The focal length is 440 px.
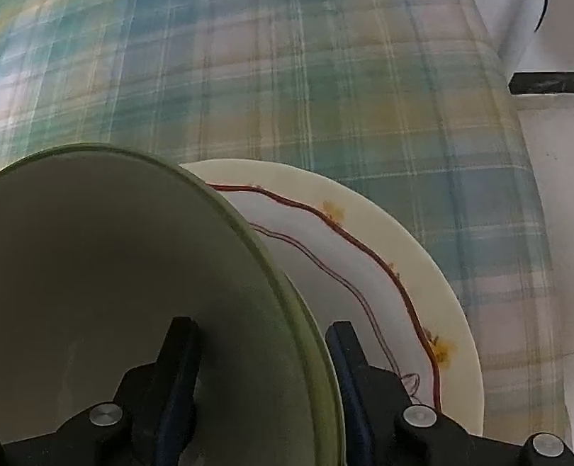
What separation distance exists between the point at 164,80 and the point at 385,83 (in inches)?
5.20

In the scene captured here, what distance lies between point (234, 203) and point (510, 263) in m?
0.129

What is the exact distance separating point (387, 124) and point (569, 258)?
2.873 feet

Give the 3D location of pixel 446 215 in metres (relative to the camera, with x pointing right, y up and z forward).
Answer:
(0.075, 0.008, 0.197)

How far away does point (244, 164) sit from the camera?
174mm

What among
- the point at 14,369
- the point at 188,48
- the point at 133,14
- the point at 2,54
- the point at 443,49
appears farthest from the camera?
the point at 2,54

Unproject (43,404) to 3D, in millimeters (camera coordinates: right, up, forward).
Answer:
(-82, -59, 124)

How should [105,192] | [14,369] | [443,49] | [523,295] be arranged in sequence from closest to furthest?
1. [105,192]
2. [14,369]
3. [523,295]
4. [443,49]

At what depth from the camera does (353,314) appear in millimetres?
148

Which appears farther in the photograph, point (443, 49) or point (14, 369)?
point (443, 49)

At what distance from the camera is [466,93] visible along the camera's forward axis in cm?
21.3

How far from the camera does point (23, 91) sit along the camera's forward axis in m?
0.276

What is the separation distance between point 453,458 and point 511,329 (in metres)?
0.134

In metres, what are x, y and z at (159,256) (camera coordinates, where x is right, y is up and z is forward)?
(-0.033, -0.006, 0.109)

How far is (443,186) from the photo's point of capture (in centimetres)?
20.1

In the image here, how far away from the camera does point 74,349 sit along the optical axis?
0.127 m

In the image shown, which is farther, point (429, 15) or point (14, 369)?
point (429, 15)

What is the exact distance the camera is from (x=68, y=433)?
0.217ft

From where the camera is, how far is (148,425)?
0.073 metres

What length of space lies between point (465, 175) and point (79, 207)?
173mm

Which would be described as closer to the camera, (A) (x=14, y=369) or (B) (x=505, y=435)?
(A) (x=14, y=369)

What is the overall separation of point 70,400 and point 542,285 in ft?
0.666

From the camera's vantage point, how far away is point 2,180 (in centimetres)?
9.3
